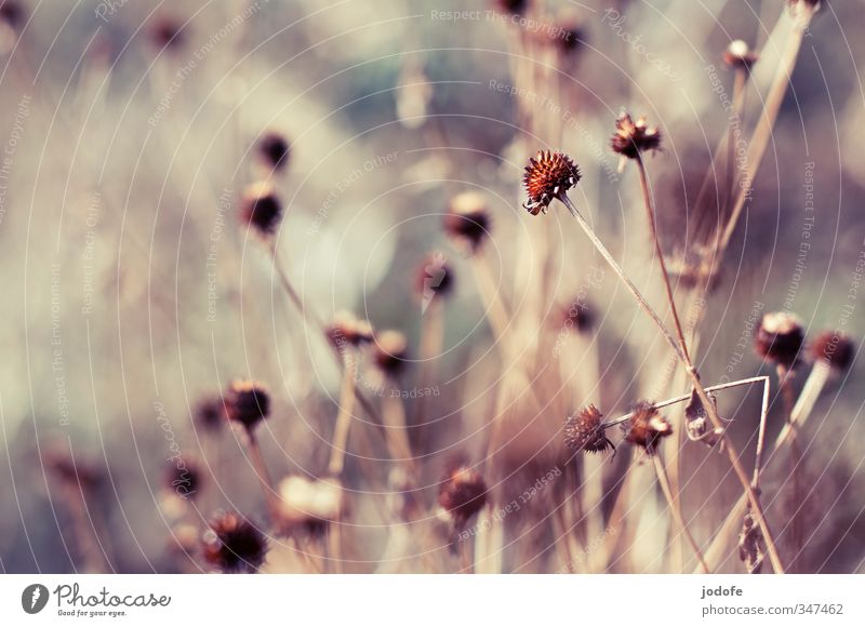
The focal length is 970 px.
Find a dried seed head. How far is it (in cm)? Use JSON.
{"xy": [548, 179], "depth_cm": 26.7}
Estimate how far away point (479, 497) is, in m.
0.295
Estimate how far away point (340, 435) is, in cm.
29.6
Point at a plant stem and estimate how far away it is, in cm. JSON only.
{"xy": [694, 378], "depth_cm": 26.4}
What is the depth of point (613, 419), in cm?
29.6
